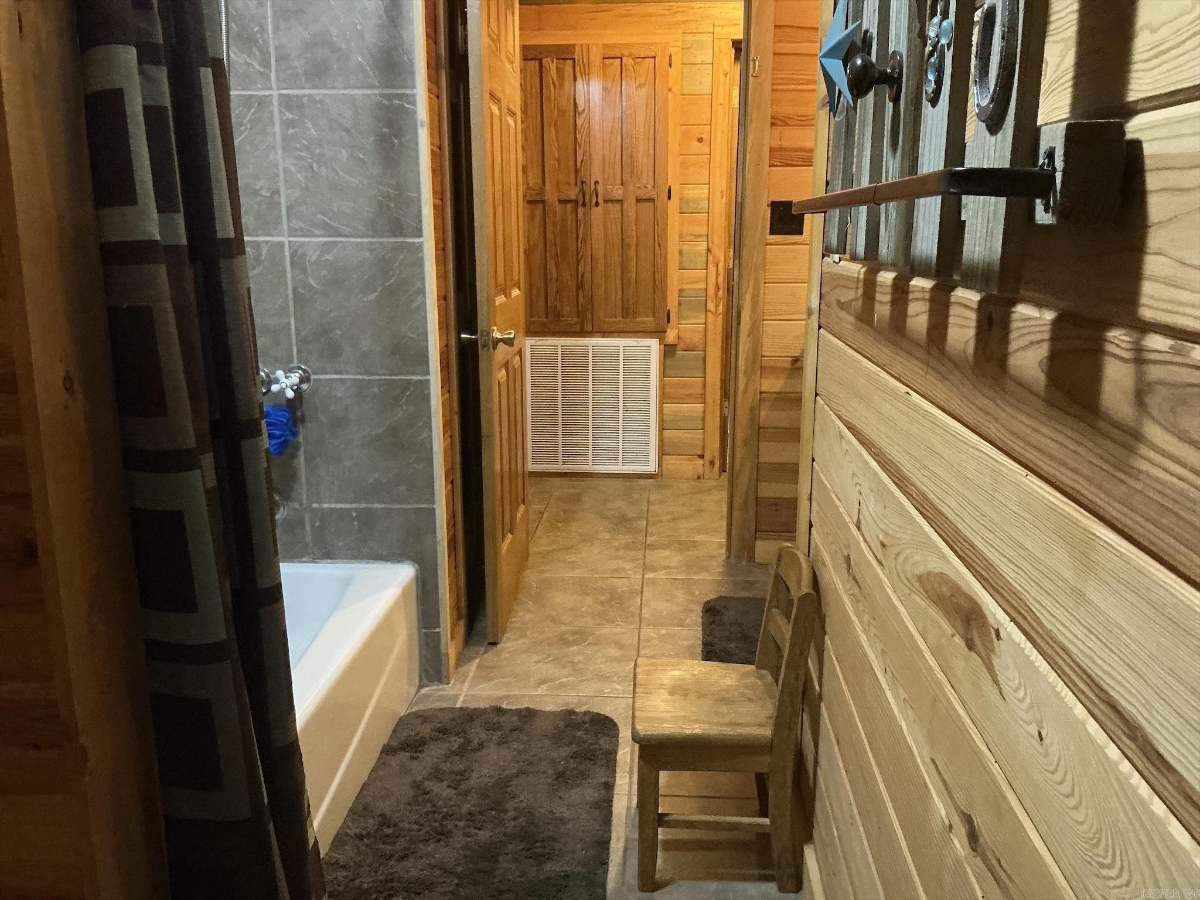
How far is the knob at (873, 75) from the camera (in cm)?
102.9
